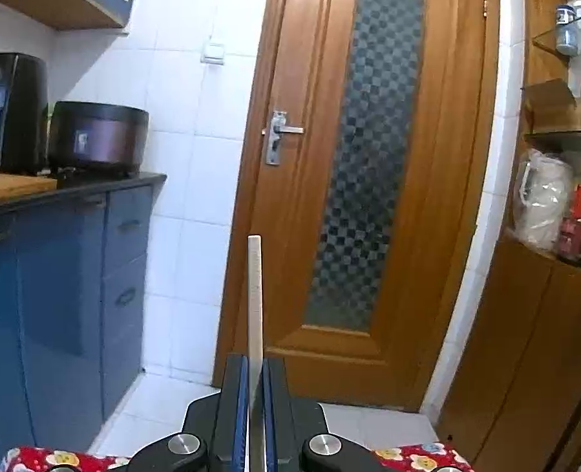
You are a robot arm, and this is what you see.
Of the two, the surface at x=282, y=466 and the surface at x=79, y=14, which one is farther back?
the surface at x=79, y=14
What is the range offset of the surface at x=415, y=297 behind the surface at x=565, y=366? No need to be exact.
65 cm
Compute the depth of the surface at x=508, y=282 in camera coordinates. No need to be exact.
115 cm
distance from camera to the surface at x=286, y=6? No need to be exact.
123 cm
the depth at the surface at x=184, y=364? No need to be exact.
150 cm
